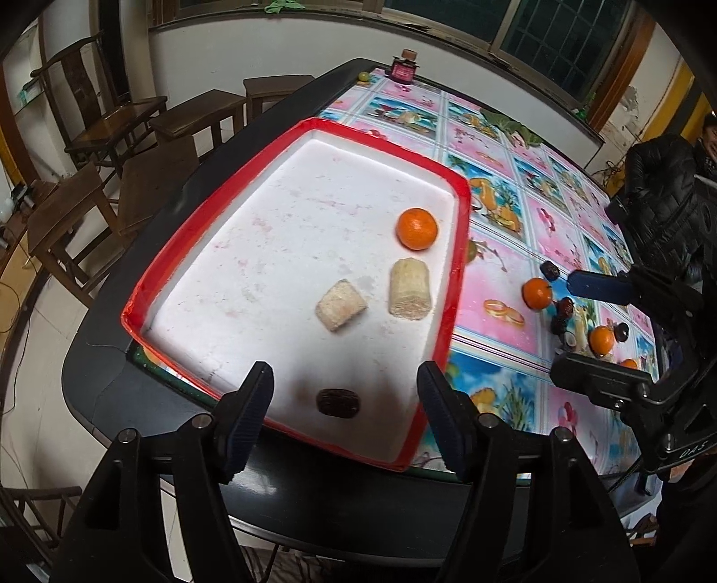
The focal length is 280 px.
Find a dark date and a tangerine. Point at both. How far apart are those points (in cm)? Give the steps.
Dark date: at (339, 402), depth ≈ 15.5 cm
Tangerine: at (416, 228), depth ≈ 21.7 cm
Gap in the image plane ≈ 13.4 cm
Depth gap = 21.7 − 15.5 = 6.2 cm
Straight-line distance = √(gap in the image plane² + depth gap²) = √(13.4² + 6.2²) = 14.8 cm
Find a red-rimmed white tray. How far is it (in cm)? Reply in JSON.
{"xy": [462, 251], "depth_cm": 22.1}
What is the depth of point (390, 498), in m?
0.14
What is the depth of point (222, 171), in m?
0.25
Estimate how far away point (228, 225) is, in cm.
21.9
